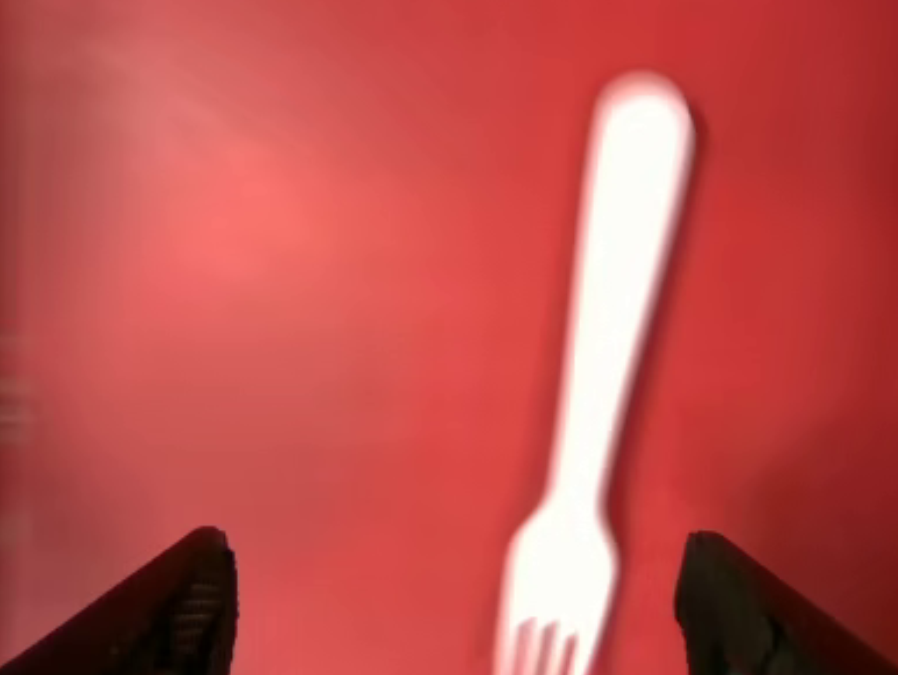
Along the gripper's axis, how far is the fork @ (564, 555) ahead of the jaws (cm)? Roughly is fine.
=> 8
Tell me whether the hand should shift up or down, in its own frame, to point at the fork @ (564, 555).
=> down
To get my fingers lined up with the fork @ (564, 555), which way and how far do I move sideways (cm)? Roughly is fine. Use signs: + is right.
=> 3
